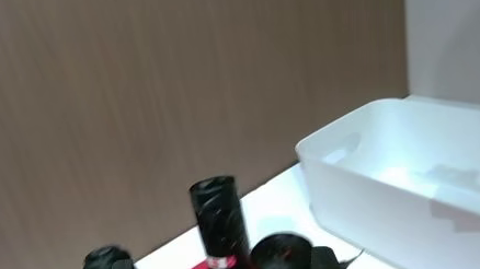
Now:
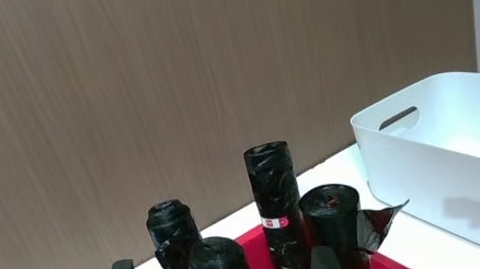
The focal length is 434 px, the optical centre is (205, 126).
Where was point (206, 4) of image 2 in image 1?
[149, 23]
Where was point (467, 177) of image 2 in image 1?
[410, 212]
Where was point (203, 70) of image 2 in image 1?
[145, 92]
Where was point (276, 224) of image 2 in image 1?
[223, 264]
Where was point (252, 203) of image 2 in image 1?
[194, 229]
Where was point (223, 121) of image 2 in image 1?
[165, 145]
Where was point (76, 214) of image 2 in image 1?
[1, 251]
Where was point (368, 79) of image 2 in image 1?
[310, 100]
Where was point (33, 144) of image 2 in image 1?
out of view
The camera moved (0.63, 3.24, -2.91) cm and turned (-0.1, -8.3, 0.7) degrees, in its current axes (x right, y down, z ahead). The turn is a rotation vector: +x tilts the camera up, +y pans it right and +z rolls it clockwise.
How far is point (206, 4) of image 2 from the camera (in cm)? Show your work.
Match in image 1: (149, 23)
Lens distortion: small
With the camera's turn undone = (149, 23) rotated by (0.1, 8.3, -0.7) degrees = (211, 23)
Shift in y = 23 - 4 = 19 px
Pixels from centre = 23 - 126 = -103 px
Depth = (focal length * move down - pixels from centre * move ahead) / shift = (434 * 3.24 - (-103) * (-2.91)) / 19 = (1406.16 - 299.73) / 19 = 1106.43 / 19 = 58.2 cm
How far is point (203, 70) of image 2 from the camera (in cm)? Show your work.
Match in image 1: (145, 92)
Lens distortion: small
With the camera's turn undone = (145, 92) rotated by (0.1, 8.3, -0.7) degrees = (208, 92)
Shift in y = 92 - 70 = 22 px
Pixels from centre = 92 - 126 = -34 px
Depth = (focal length * move down - pixels from centre * move ahead) / shift = (434 * 3.24 - (-34) * (-2.91)) / 22 = (1406.16 - 98.94) / 22 = 1307.22 / 22 = 59.4 cm
